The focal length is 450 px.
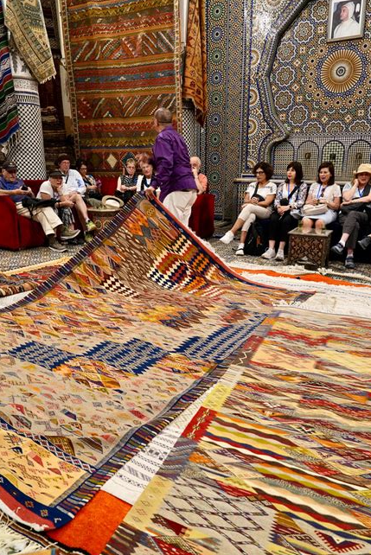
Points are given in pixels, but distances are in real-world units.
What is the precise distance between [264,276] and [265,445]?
270 cm

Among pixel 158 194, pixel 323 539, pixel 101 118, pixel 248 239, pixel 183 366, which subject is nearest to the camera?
pixel 323 539

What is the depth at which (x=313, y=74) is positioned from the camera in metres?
6.42

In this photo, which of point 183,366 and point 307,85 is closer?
point 183,366

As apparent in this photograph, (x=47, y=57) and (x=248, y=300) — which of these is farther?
(x=47, y=57)

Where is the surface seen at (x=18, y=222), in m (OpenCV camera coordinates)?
(-1.97, -0.65, 5.36)

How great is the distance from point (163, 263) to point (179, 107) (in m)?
4.40

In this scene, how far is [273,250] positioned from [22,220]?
2.99 metres

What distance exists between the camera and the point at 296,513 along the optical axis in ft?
3.14

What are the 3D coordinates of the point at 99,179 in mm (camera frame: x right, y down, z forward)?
(-1357, -1554, 7218)

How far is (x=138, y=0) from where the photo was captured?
259 inches

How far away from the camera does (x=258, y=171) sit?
573cm

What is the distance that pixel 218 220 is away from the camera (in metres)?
7.73

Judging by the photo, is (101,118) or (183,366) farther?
(101,118)

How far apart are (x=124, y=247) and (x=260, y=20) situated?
5410mm

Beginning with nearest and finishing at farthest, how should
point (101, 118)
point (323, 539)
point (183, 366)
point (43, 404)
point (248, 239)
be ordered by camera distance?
point (323, 539) < point (43, 404) < point (183, 366) < point (248, 239) < point (101, 118)

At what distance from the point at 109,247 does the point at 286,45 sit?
5.31 metres

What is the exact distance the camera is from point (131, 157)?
7.13 metres

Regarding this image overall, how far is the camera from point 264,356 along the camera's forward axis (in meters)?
1.76

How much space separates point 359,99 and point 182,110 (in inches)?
96.4

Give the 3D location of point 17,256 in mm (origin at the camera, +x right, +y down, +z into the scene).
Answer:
(-1869, -235, 5055)

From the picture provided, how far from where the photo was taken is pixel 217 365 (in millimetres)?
1701

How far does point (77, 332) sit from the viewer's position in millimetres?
1912
